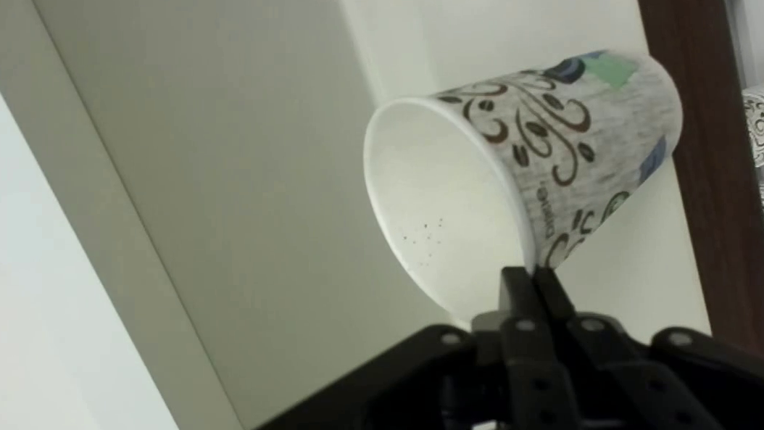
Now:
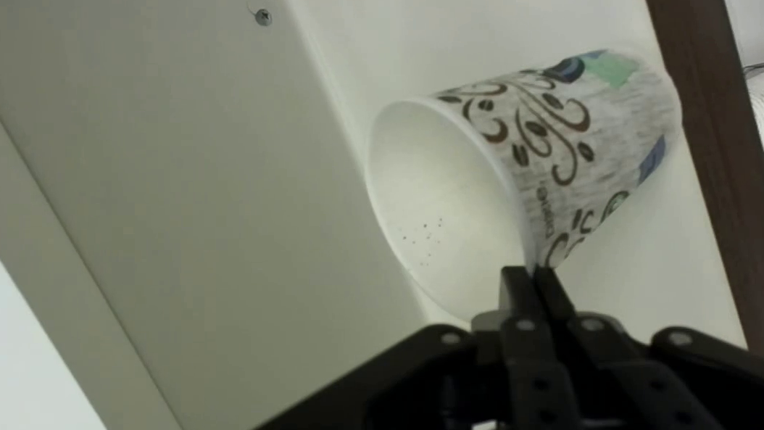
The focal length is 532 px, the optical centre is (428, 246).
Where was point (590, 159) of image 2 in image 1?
moved
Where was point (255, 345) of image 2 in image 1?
[280, 292]
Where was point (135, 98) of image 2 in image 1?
[186, 58]
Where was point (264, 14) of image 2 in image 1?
out of view
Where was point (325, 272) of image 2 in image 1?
[348, 231]
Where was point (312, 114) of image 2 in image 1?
[346, 81]
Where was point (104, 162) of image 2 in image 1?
[155, 115]
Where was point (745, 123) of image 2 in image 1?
[735, 121]
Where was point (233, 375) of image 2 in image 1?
[258, 316]
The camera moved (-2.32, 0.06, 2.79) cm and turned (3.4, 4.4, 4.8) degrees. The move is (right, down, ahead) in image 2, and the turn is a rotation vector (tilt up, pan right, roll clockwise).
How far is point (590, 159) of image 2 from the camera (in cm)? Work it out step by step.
Same point in image 1: it moved, so can't triangulate
Depth by eye ≈ 17.9 cm
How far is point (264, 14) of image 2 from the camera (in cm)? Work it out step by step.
Same point in image 1: out of view, so can't triangulate
Depth by eye ≈ 43.2 cm
